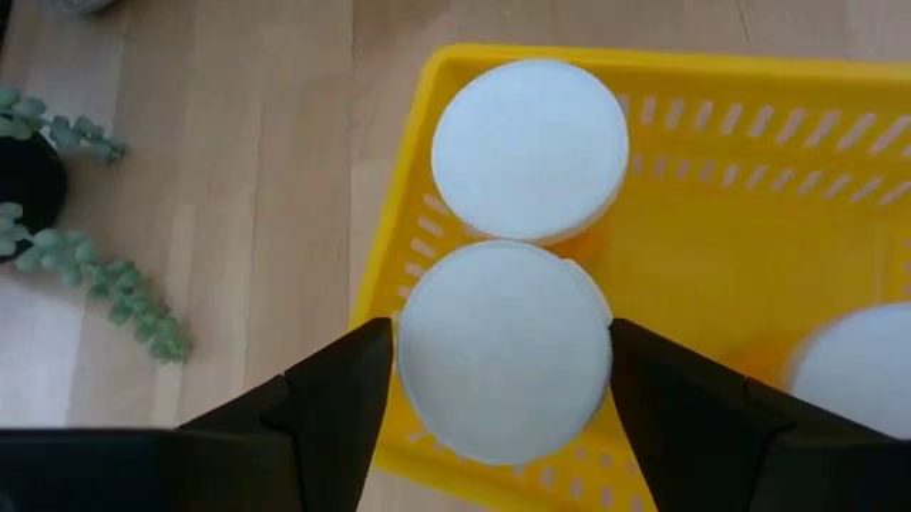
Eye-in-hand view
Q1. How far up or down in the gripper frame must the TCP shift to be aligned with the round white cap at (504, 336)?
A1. up 0.011 m

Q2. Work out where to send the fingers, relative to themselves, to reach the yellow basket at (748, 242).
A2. right 0.081 m, up 0.011 m, forward 0.042 m

